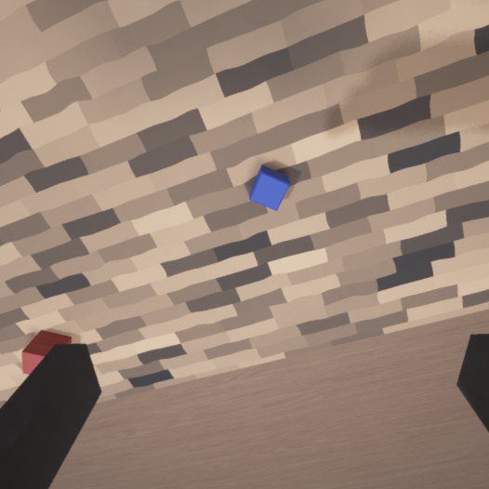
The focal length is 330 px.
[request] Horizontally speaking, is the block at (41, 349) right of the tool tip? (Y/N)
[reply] N
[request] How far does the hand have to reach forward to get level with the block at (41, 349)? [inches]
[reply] Approx. 8.0 inches.
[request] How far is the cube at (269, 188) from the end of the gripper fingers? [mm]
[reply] Approximately 191 millimeters.
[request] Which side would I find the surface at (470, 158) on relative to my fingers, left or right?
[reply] Looks like right.
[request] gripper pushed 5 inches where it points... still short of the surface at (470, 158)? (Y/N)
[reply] Y
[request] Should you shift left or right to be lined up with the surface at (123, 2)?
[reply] Looks like left.
